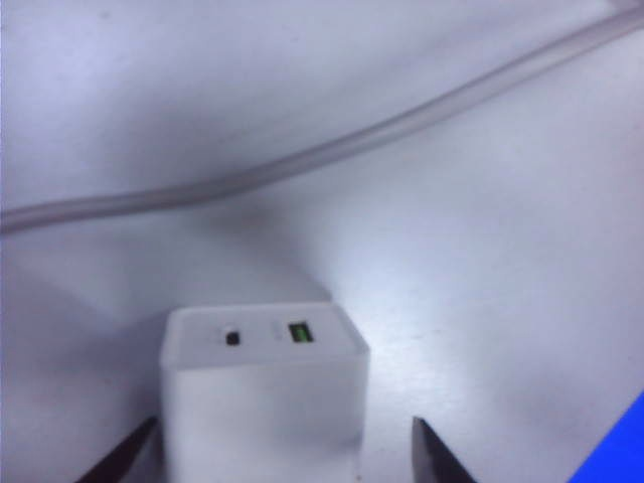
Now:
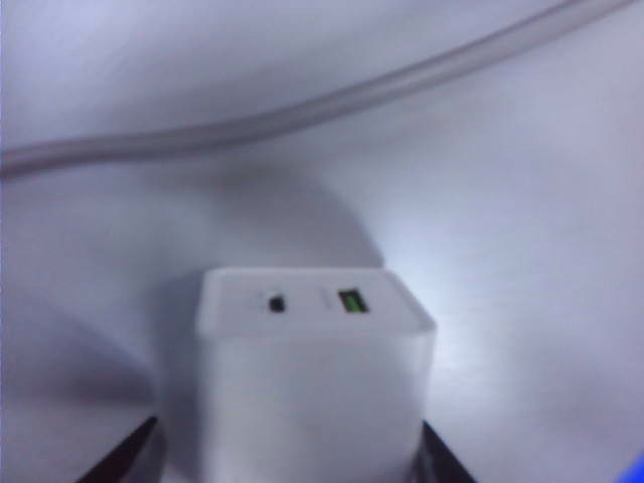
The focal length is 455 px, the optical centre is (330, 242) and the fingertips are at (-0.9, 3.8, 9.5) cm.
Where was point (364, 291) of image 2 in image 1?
[312, 323]
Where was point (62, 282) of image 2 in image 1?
[48, 324]
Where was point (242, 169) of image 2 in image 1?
[211, 221]
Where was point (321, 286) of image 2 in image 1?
[273, 320]
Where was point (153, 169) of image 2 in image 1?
[132, 223]
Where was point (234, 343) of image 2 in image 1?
[194, 374]
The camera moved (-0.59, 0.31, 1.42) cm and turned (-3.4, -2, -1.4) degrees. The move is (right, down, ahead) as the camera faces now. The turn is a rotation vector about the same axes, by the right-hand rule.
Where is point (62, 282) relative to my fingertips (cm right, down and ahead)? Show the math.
Same point in image 1: (48, 324)
Lens distortion: small
Corrected for the turn = (48, 324) rotated by (3.4, 2, 1.4) degrees = (70, 288)
Disparity in x = 70 - 62 = 8 px, too small to triangulate
Depth ≈ 10.0 cm
Right of the camera = (x - centre x) × depth / focal length = (62 - 330) × 10.0 / 455 = -5.9 cm
Down from the camera = (y - centre y) × depth / focal length = (282 - 242) × 10.0 / 455 = 0.9 cm
From the fingertips = (right, down, depth) - fingertips = (-5.9, 0.9, 10.0) - (-0.9, 3.8, 9.5) = (-5.0, -2.9, 0.5) cm
Is that point where the fingertips would close? no
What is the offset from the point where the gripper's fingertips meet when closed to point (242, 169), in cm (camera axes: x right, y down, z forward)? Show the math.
Same point in image 1: (211, 221)
Lens distortion: small
Corrected for the turn = (211, 221) rotated by (3.4, 2, 1.4) degrees = (228, 191)
Disparity in y = 191 - 169 = 22 px
Pixels from centre = 191 - 242 = -51 px
Depth = (focal length × move down - pixels from centre × move ahead) / disparity = (455 × 0.31 - (-51) × 1.42) / 22 = (141.05 - (-72.42)) / 22 = 213.47 / 22 = 9.7 cm
Right of the camera = (x - centre x) × depth / focal length = (242 - 330) × 9.7 / 455 = -1.9 cm
Down from the camera = (y - centre y) × depth / focal length = (169 - 242) × 9.7 / 455 = -1.6 cm
From the fingertips = (right, down, depth) - fingertips = (-1.9, -1.6, 9.7) - (-0.9, 3.8, 9.5) = (-1.0, -5.4, 0.2) cm
Is that point where the fingertips would close? no
